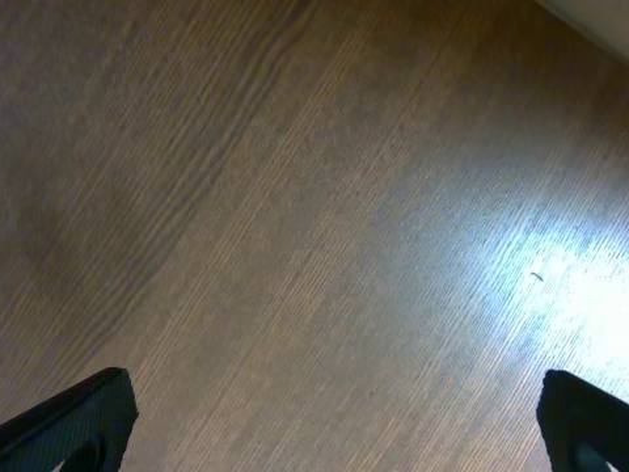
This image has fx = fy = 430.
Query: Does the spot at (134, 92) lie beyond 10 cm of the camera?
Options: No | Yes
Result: Yes
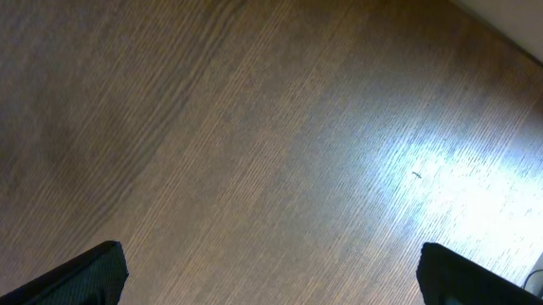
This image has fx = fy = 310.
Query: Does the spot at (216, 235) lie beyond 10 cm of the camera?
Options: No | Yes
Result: Yes
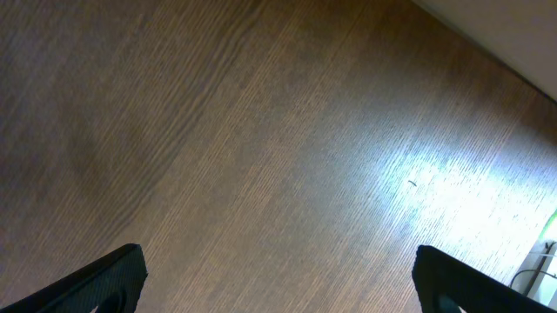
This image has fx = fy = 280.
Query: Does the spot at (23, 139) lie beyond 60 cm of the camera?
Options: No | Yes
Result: No
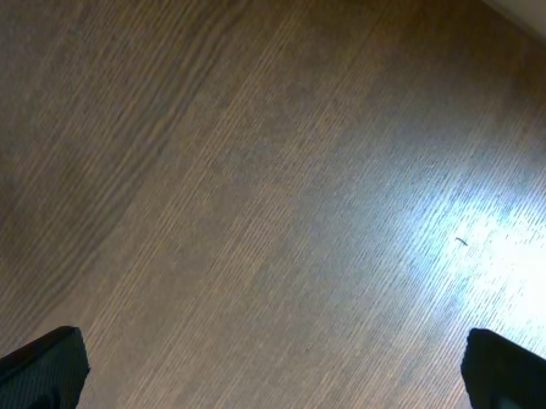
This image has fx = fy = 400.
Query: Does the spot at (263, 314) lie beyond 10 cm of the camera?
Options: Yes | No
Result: Yes
